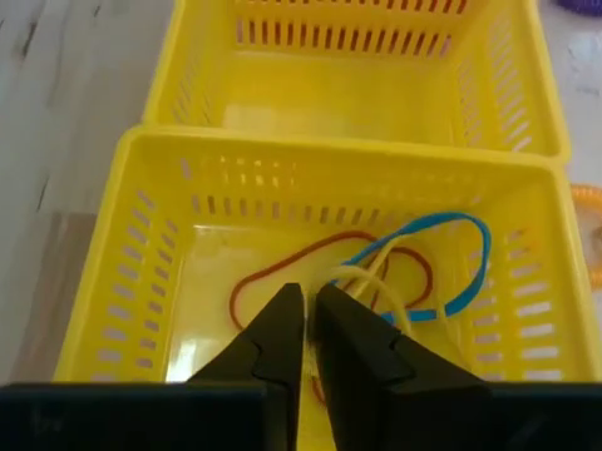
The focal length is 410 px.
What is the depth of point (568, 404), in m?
0.035
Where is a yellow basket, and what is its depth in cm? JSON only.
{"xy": [414, 70], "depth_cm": 22.9}
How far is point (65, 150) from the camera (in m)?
0.210
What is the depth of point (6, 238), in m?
0.190
